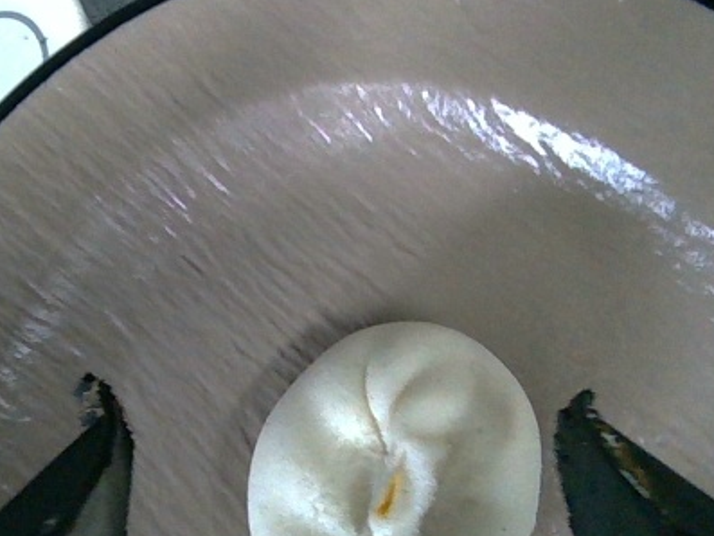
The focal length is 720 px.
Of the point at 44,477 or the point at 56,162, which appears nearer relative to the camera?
the point at 44,477

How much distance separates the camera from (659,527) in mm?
80

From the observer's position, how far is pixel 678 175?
143 millimetres

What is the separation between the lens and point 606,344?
14.7cm

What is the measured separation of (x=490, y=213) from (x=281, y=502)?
7.3 centimetres

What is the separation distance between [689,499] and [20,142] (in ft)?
0.463

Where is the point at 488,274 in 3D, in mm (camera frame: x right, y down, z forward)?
(27, 1, 154)

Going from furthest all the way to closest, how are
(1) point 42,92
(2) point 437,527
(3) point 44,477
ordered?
(1) point 42,92 > (2) point 437,527 > (3) point 44,477

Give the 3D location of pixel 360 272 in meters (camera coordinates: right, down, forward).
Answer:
(0.000, 0.001, 0.156)

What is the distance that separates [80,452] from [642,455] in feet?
0.222

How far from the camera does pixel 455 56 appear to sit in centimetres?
15.0

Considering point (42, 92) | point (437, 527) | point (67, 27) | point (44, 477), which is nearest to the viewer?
point (44, 477)

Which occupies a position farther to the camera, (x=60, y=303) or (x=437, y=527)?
(x=60, y=303)

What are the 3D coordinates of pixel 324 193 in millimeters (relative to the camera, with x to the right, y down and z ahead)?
(-8, -17, 161)

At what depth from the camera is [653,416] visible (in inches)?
5.55

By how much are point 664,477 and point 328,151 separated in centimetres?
10.0

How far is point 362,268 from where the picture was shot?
0.156 m

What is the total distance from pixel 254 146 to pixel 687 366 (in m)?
0.099

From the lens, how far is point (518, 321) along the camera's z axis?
0.151 metres

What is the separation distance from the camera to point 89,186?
15.8 cm

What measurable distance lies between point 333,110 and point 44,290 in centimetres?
7.7

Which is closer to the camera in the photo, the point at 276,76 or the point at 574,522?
the point at 574,522

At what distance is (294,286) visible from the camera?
0.159 metres
